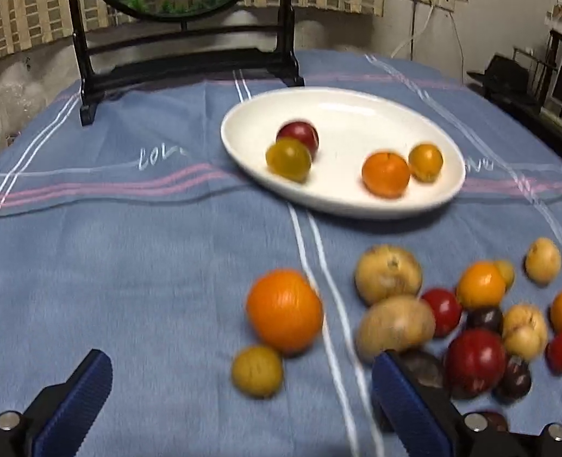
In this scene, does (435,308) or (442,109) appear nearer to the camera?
(435,308)

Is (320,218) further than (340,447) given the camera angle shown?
Yes

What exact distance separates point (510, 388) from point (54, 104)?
2.306ft

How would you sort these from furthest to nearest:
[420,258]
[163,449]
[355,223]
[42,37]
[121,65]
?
[42,37] > [121,65] > [355,223] > [420,258] > [163,449]

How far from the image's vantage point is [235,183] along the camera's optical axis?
0.281 m

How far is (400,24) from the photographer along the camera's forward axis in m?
1.081

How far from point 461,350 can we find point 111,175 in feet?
1.093

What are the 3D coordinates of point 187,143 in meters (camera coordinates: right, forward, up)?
(-0.101, 0.351, 0.095)

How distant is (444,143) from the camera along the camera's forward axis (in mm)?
342

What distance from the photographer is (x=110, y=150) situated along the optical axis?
350 millimetres

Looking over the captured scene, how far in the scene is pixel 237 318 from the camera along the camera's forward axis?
19.7 centimetres

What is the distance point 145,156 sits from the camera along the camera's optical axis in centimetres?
32.8

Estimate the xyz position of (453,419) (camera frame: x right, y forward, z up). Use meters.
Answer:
(0.047, 0.069, -0.048)

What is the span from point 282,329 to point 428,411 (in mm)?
97

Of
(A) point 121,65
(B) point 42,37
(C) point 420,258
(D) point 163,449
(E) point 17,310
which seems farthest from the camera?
(B) point 42,37

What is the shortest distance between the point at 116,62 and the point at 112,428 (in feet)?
3.953

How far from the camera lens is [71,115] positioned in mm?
438

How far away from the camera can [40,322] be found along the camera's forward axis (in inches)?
6.98

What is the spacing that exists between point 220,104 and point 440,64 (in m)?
1.205

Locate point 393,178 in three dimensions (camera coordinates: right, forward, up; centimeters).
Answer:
(9.8, 27.7, 4.4)

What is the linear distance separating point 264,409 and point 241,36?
3.882ft

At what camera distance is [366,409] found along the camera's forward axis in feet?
0.519

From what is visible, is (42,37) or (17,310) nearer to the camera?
(17,310)
